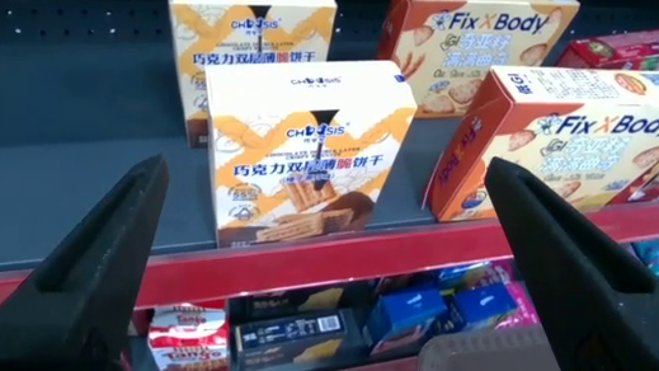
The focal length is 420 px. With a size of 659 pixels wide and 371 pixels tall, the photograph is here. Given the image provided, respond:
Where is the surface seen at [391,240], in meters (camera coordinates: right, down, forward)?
(0.052, 0.046, 0.353)

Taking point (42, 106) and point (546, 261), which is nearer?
point (546, 261)

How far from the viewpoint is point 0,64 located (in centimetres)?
40.4

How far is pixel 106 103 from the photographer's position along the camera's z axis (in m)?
0.396

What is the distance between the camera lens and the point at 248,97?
0.219 metres

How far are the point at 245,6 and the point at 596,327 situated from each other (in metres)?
0.275

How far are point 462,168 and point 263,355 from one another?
43.1 centimetres

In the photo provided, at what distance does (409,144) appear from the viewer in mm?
434

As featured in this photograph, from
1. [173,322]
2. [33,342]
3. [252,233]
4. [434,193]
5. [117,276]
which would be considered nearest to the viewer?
[33,342]

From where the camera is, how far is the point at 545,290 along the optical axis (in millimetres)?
96

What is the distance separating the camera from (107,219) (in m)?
0.088

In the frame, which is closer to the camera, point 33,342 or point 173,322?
point 33,342

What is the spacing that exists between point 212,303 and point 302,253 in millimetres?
305

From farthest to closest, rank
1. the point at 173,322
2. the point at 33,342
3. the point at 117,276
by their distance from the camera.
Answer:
the point at 173,322
the point at 117,276
the point at 33,342

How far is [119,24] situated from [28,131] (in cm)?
16.2

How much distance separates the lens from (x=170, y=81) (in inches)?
17.04

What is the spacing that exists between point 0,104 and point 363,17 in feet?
1.343

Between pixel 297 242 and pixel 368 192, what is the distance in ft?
0.231

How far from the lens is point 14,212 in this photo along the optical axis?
30.5 centimetres

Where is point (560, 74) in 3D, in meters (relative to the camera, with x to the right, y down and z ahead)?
(0.163, -0.079, 0.301)

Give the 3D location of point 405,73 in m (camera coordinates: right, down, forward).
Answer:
(0.073, -0.109, 0.405)

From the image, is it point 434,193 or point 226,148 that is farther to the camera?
point 434,193

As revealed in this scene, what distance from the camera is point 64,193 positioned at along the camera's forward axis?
12.74 inches
